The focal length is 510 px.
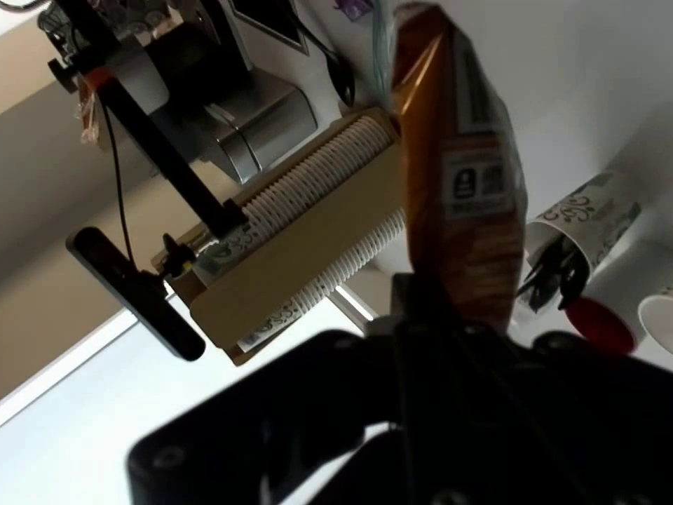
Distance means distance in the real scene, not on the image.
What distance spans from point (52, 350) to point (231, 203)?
1631 mm

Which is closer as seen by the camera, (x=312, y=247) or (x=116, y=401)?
(x=312, y=247)

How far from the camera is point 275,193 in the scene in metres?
0.83

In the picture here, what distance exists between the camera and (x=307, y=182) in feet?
2.76

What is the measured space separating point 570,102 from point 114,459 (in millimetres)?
1609

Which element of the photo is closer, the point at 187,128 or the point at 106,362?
the point at 187,128

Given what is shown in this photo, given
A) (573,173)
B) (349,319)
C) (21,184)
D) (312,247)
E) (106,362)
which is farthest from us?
(21,184)

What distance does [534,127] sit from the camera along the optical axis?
62.8 centimetres

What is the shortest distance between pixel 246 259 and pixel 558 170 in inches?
18.10

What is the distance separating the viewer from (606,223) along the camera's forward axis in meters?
0.54

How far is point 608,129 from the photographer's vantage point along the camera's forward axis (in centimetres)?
54.5

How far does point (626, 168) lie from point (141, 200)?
6.163ft

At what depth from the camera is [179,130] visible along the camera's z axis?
4.182 feet

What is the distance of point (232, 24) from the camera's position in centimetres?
123.5

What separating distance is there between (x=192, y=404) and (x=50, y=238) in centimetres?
103.5

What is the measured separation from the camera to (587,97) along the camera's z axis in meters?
0.54

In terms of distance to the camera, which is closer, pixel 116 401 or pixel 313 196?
pixel 313 196

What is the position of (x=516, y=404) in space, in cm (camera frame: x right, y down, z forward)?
(3.2, 2.7, 9.4)

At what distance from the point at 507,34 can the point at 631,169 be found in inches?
7.70

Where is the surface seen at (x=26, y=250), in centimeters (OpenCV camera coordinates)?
(-129.0, -1.0, 209.9)

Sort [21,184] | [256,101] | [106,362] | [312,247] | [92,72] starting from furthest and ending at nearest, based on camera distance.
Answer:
[21,184] → [106,362] → [256,101] → [312,247] → [92,72]

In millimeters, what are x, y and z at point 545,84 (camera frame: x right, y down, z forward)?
(228, -184, 572)

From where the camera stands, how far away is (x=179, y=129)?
4.182 ft
